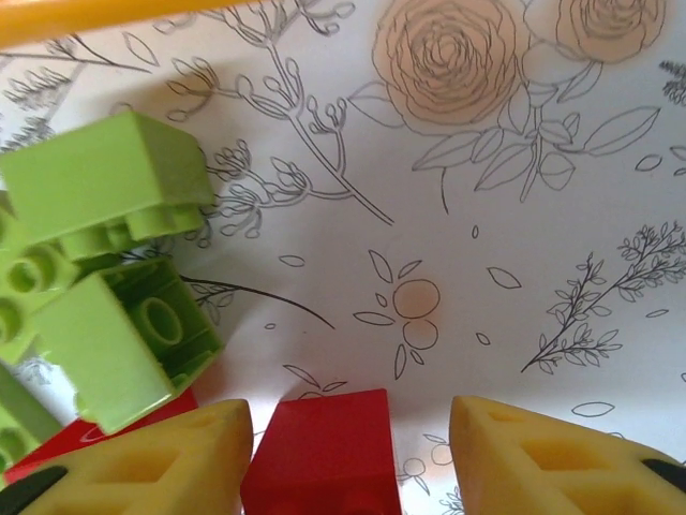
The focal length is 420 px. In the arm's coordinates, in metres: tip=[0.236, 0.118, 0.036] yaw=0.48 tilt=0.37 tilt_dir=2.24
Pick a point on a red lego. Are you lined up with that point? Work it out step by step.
Red lego: pixel (323, 460)
Going straight down, the gripper lands at: (356, 376)
Error right in the image ≈ -0.005 m
Error up in the image ≈ -0.006 m
Image right, in the arm's axes = (cos(yaw), sin(yaw)) = (cos(0.48), sin(0.48)) = (0.887, 0.462)
Image up, in the arm's axes = (-sin(yaw), cos(yaw)) = (-0.462, 0.887)
Move = error right · image right + error up · image up = -0.005 · (0.887, 0.462) + (-0.006) · (-0.462, 0.887) = (-0.002, -0.008) m
New position = tip + move = (0.236, 0.118) + (-0.002, -0.008) = (0.234, 0.110) m
Distance to move = √((-0.002)² + (-0.008)²) = 0.008 m
Lined up (within 0.02 m)? 0.008 < 0.02, so yes
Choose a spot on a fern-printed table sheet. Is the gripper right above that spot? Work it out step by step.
Fern-printed table sheet: pixel (446, 217)
Going straight down, the gripper lands at: (356, 376)
Error right in the image ≈ 0.024 m
Error up in the image ≈ 0.045 m
Image right, in the arm's axes = (cos(yaw), sin(yaw)) = (cos(0.48), sin(0.48)) = (0.887, 0.462)
Image up, in the arm's axes = (-sin(yaw), cos(yaw)) = (-0.462, 0.887)
Move = error right · image right + error up · image up = 0.024 · (0.887, 0.462) + 0.045 · (-0.462, 0.887) = (0.000, 0.051) m
New position = tip + move = (0.236, 0.118) + (0.000, 0.051) = (0.236, 0.169) m
Distance to move = √(0.000² + 0.051²) = 0.051 m
Lined up (within 0.02 m)? 0.051 ≥ 0.02, so no
